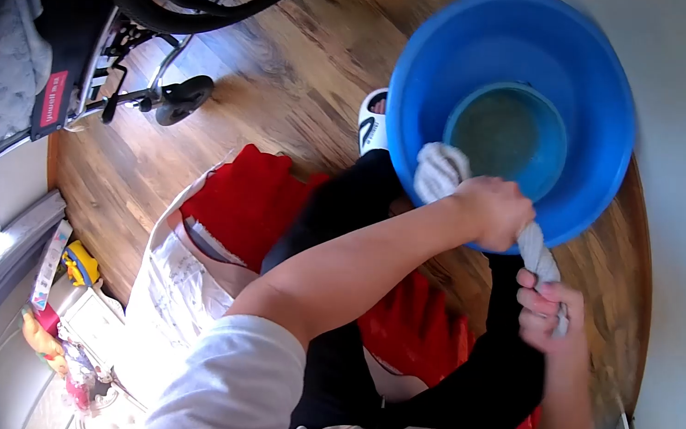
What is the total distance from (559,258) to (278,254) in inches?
37.46

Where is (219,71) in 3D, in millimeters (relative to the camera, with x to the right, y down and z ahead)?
(-363, -415, 689)

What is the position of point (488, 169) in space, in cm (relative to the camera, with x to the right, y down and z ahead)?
(34.3, -11.0, 60.3)

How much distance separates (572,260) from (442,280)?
506 mm

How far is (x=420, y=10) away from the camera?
525 mm

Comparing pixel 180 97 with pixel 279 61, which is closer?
pixel 180 97

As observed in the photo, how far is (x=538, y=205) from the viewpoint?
24.54 inches

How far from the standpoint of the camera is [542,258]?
0.861 ft

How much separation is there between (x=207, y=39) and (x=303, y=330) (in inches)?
32.65

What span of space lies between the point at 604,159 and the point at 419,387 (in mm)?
748

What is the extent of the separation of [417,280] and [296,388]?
68.3cm

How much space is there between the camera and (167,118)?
612mm

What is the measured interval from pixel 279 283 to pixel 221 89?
71.6 centimetres

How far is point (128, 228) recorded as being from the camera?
1138 mm

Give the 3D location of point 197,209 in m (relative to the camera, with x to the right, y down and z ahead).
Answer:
(-0.235, -0.009, 0.412)

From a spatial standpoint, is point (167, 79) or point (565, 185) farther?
point (167, 79)

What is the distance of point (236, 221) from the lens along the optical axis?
468 mm

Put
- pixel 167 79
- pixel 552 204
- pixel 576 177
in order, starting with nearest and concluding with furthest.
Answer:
pixel 576 177, pixel 552 204, pixel 167 79

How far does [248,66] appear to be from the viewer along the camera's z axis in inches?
26.35

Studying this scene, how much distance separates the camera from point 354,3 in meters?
0.545

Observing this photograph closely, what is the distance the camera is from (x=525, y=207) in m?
0.274

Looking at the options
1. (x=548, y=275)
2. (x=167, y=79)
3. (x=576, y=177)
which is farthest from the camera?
(x=167, y=79)
